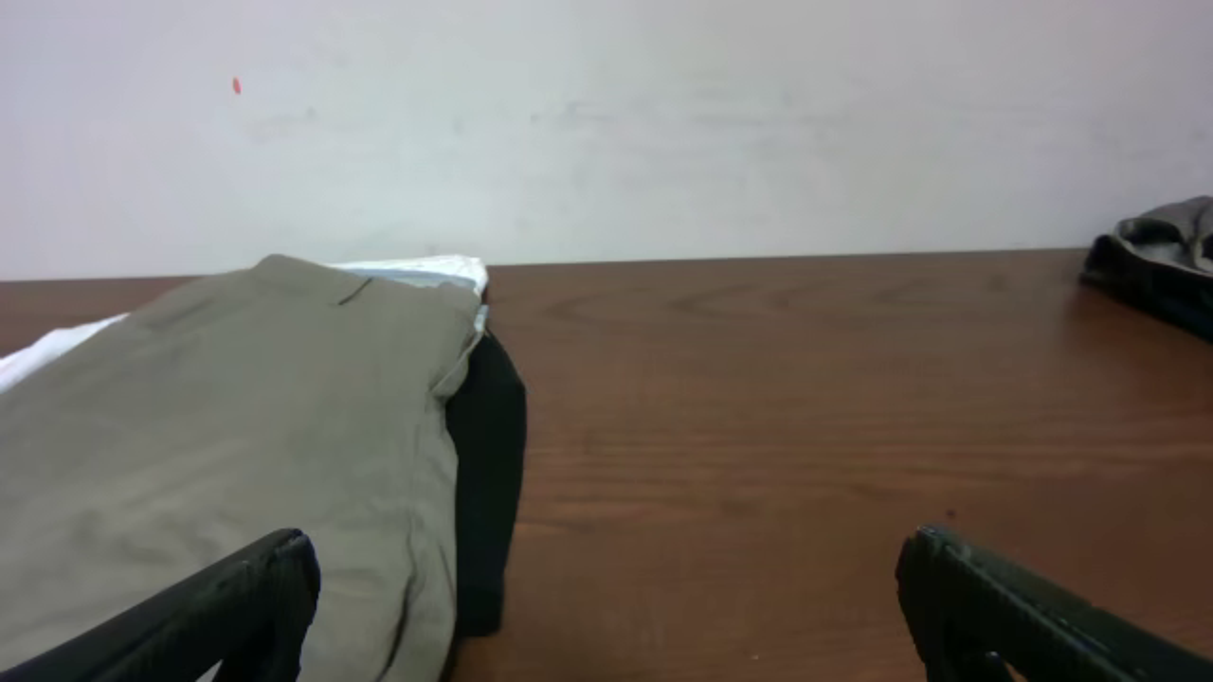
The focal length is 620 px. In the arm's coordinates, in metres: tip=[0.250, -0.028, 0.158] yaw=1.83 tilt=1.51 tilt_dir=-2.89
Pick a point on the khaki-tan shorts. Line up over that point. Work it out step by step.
Khaki-tan shorts: at (211, 453)
Going straight down, the gripper lands: below the picture
Error right in the picture ~ -0.206 m
Error up in the picture ~ 0.189 m
Picture right, in the arm's axes = (cos(yaw), sin(yaw)) = (cos(1.83), sin(1.83)) = (-0.256, 0.967)
Picture up, in the arm's axes = (-sin(yaw), cos(yaw)) = (-0.967, -0.256)
Move = error right * picture right + error up * picture up = -0.206 * (-0.256, 0.967) + 0.189 * (-0.967, -0.256) = (-0.130, -0.248) m
Goal = tip + move = (0.250, -0.028) + (-0.130, -0.248) = (0.120, -0.276) m
Length of the move = sqrt((-0.130)**2 + (-0.248)**2) = 0.280 m
Lined up already (within 0.02 m)? 0.280 >= 0.02, so no
